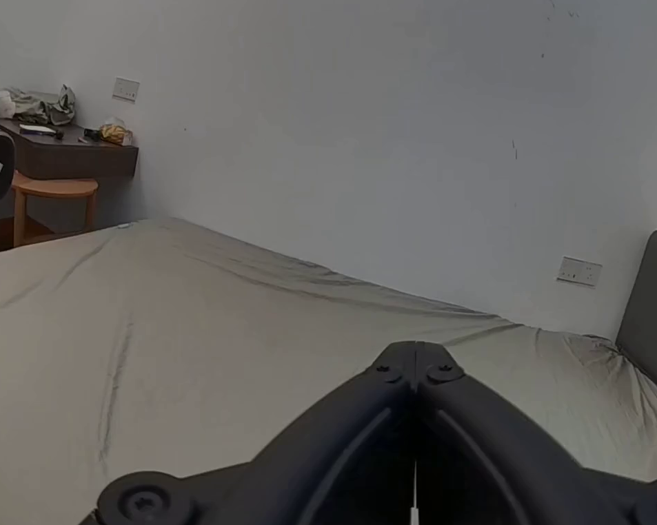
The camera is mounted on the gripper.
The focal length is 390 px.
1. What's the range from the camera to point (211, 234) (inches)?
64.3
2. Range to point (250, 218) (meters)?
1.628
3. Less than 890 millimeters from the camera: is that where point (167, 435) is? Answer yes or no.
yes
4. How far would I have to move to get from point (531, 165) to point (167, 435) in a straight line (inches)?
54.4
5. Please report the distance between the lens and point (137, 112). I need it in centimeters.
168.9
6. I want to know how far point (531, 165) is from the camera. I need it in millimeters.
1275
